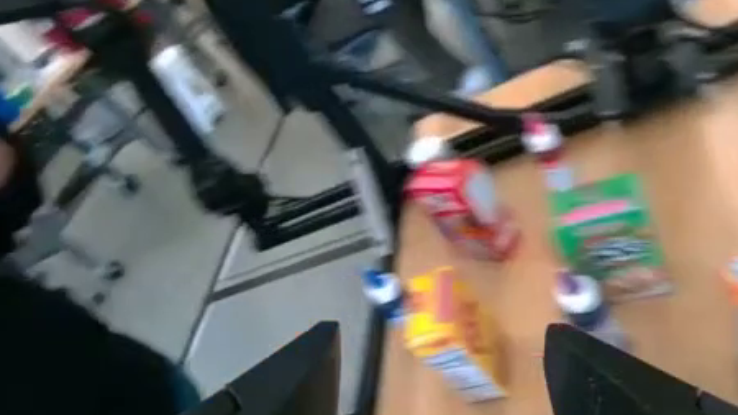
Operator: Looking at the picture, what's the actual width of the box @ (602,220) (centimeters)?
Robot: 7.1 centimeters.
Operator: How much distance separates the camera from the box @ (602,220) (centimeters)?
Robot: 41.6 centimeters.
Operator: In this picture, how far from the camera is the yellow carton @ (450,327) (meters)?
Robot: 0.425 meters.
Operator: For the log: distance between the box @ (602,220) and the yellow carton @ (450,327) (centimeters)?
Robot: 14.6 centimeters.
